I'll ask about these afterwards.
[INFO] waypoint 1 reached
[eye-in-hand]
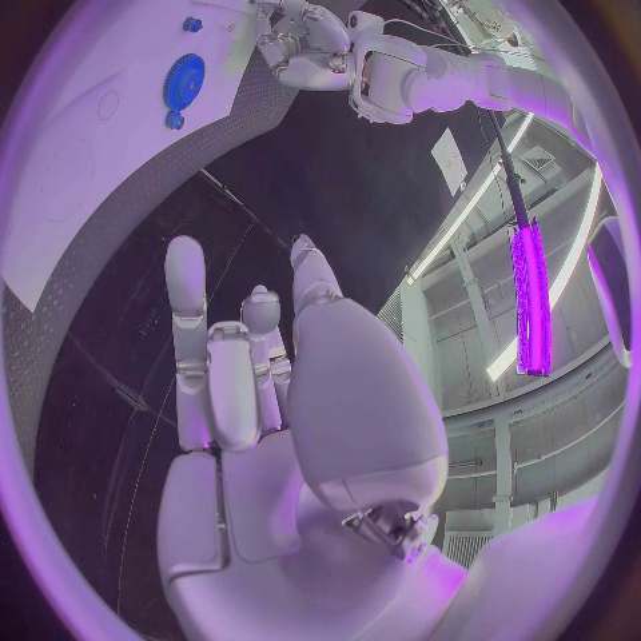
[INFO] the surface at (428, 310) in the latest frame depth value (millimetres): 2724
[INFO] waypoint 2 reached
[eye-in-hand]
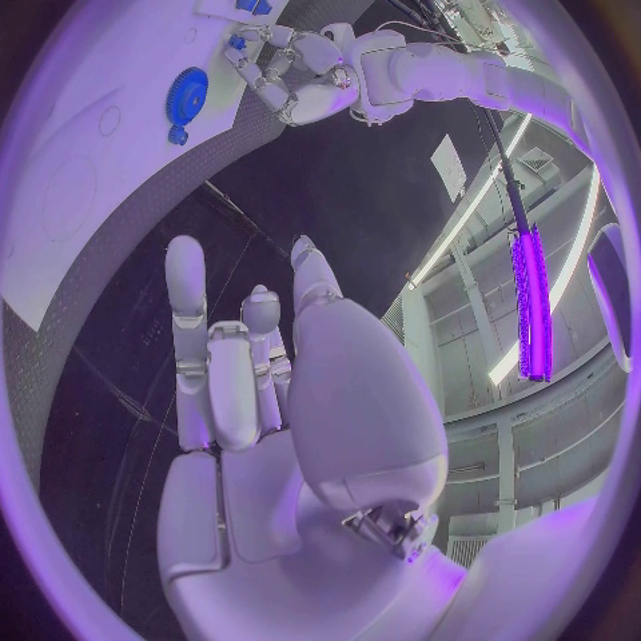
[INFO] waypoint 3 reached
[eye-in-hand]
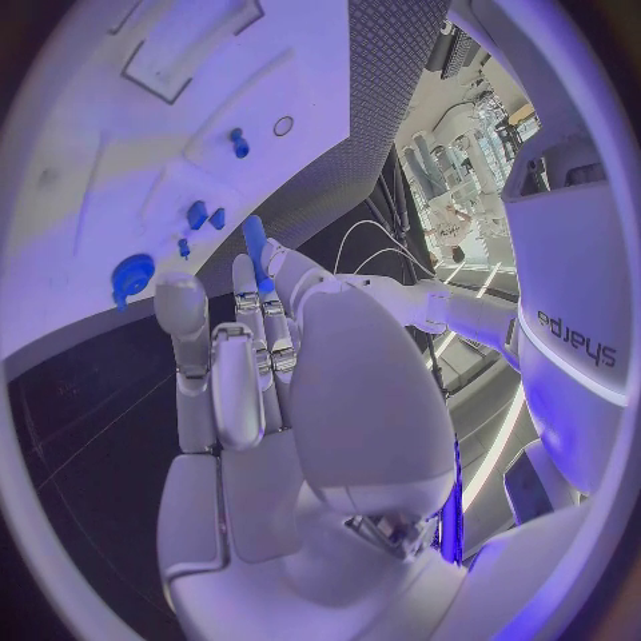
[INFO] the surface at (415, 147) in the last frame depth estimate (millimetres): 1934
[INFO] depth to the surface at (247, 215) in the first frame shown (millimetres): 857
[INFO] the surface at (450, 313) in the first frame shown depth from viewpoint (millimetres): 2438
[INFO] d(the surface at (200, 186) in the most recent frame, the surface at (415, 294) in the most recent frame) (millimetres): 468
